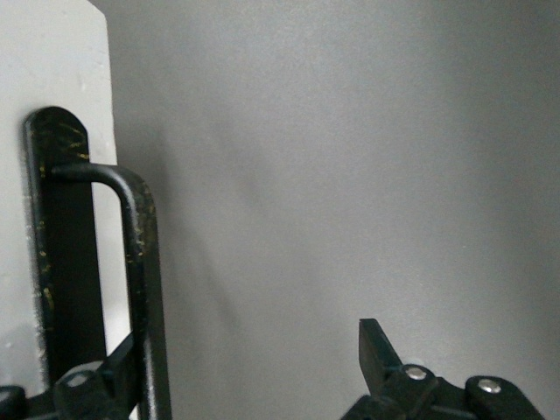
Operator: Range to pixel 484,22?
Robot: 10 in
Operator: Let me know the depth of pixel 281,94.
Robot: 11 in
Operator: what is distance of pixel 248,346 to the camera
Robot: 12 in
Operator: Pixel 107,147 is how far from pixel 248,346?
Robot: 8 in
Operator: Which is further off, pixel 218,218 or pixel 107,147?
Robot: pixel 218,218
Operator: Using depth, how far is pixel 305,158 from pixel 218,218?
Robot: 3 in
